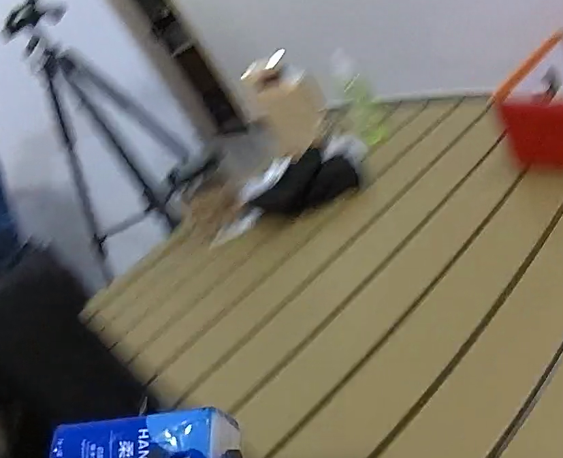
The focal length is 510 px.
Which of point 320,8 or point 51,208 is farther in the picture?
point 320,8

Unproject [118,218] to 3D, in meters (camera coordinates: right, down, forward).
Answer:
(-0.441, -0.037, 1.341)

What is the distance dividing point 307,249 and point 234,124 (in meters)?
3.505

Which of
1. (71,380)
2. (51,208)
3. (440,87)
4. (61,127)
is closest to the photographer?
(71,380)

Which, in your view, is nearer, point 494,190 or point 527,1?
point 494,190

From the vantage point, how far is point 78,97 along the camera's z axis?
3.305ft

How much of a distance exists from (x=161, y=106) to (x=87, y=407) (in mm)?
853

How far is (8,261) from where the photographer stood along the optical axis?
997 mm

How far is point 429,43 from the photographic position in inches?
73.64

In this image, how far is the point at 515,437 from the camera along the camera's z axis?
21.6cm

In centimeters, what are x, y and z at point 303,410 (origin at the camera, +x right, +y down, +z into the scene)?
(1.5, 11.1, 30.0)

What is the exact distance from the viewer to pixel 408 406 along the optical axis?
266mm

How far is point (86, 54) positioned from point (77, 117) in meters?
0.187

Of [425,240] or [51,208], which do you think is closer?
[425,240]

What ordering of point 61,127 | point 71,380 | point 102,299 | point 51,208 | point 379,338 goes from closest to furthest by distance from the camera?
point 379,338, point 102,299, point 71,380, point 61,127, point 51,208

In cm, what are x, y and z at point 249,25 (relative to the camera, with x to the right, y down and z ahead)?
(-13.3, -112.9, 264.7)

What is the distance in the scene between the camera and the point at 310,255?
0.474m

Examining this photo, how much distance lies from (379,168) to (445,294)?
0.266 metres

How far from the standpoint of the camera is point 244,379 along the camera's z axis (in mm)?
354

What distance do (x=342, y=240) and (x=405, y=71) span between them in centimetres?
181.1

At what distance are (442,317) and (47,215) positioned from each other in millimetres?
1178

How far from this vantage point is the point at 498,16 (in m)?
1.542

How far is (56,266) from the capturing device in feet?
3.108
